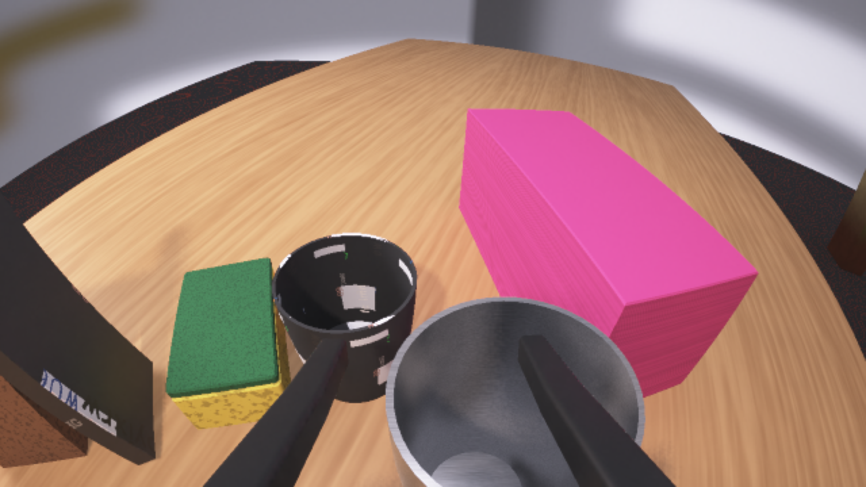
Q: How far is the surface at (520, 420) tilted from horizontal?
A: ~81 degrees
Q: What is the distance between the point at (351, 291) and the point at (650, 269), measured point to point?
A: ~0.16 m
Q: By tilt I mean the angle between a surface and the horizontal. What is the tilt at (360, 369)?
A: ~84 degrees
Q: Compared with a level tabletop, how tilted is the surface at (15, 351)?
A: ~76 degrees
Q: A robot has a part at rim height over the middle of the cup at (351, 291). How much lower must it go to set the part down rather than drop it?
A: ~0.06 m
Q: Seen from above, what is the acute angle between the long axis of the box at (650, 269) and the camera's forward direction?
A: ~13 degrees
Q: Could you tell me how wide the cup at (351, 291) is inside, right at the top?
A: ~0.07 m
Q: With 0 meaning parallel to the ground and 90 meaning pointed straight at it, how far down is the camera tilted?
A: ~37 degrees
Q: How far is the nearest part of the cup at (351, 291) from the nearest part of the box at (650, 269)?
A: ~0.07 m
